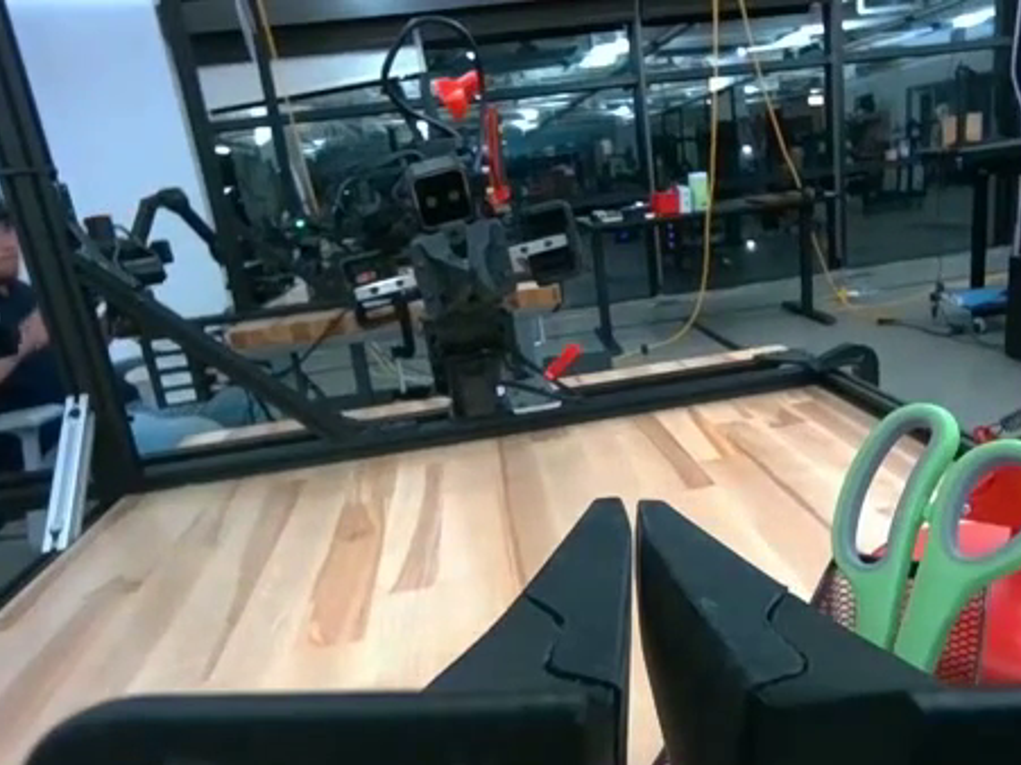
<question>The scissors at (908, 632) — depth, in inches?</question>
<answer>Around 9.8 in.</answer>
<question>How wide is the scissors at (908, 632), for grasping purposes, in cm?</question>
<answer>Around 7.6 cm.</answer>
